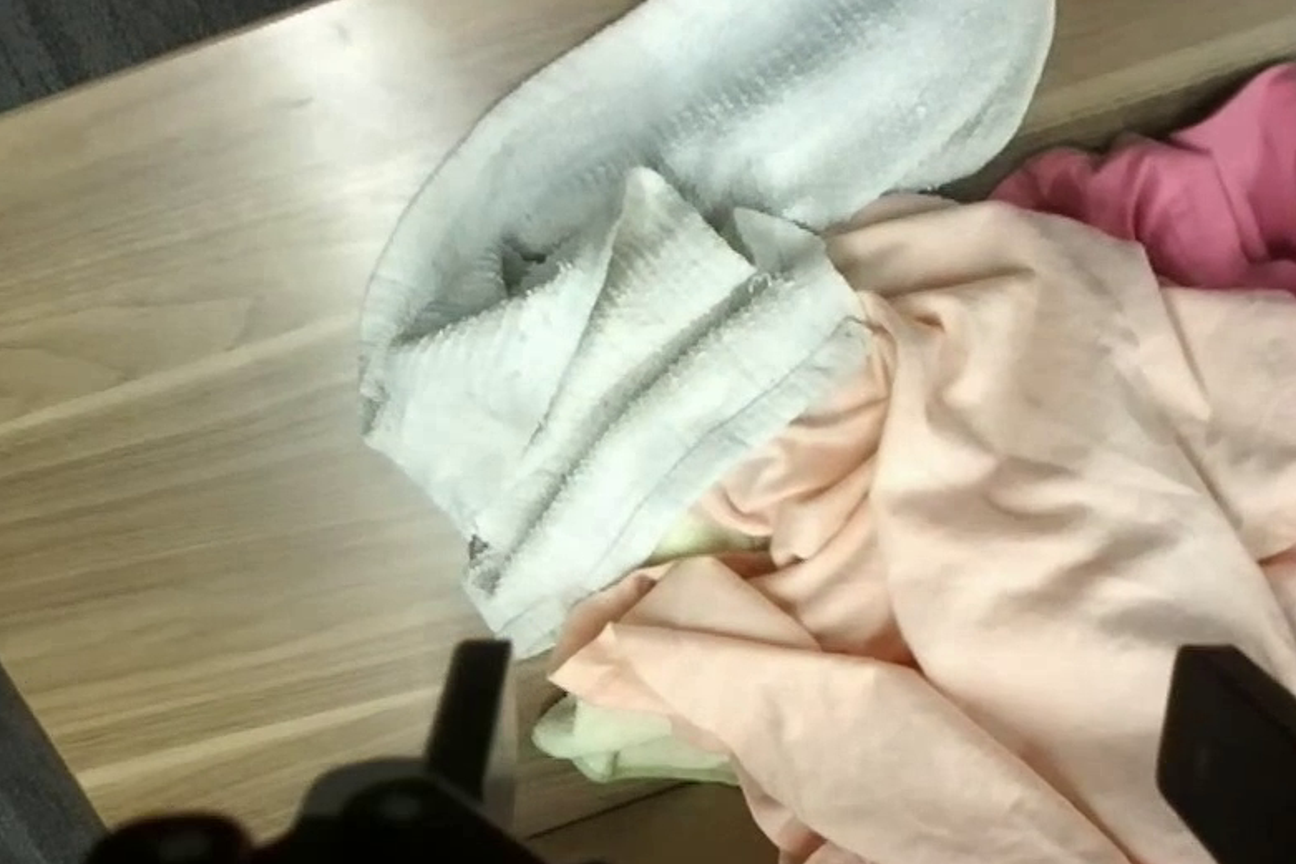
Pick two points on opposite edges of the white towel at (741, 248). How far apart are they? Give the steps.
True span ≈ 15.1 cm
Edge pixels: (565, 54), (851, 370)
Span in the image = √((851 − 565)² + (370 − 54)²) = 426 px
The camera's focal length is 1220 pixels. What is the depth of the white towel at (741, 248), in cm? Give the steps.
Depth = focal length × true span ÷ span in the image = 1220 × 15.1 ÷ 426 = 43.2 cm
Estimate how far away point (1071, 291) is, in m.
0.40
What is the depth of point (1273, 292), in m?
0.42
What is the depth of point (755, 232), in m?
0.42
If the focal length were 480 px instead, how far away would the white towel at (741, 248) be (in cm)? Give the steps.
Depth = focal length × true span ÷ span in the image = 480 × 15.1 ÷ 426 = 17.0 cm
